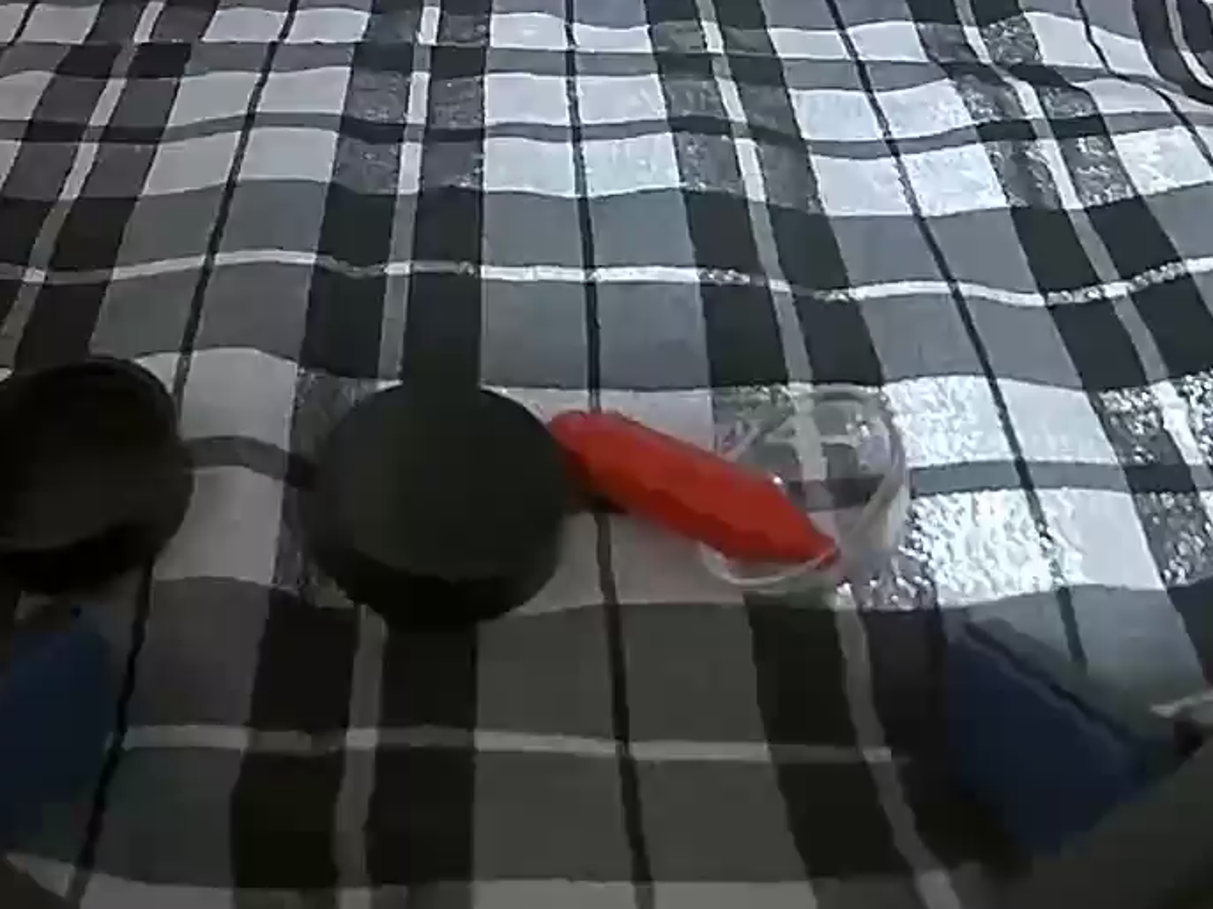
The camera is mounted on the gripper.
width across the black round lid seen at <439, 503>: 3.3 cm
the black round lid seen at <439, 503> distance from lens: 16.5 cm
